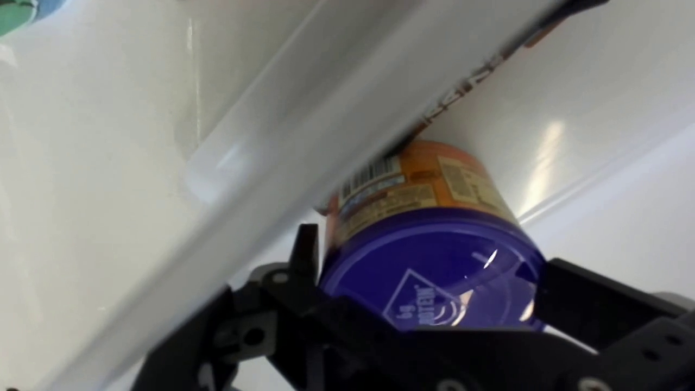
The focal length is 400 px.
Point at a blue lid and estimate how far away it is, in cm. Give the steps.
Pixel: (440, 266)
Edge pixels: (325, 270), (541, 267)
Apparent size = √((541 − 325)² + (270 − 267)²) = 216 px
Physical size ≈ 7.8 cm
Distance = focal length × physical size ÷ apparent size = 400 × 7.8 ÷ 216 = 14.4 cm
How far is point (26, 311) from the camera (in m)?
0.273
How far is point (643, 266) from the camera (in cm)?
23.3
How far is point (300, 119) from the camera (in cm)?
19.2
